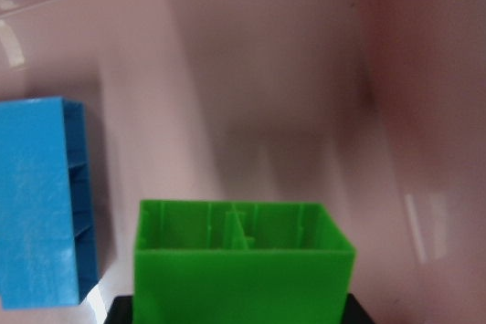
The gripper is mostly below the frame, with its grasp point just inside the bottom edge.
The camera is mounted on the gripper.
**How far back from the lens is the green brick? A rough figure will do.**
127mm.

**In the image, to point at the green brick, up or down for the end effector?**
Up.

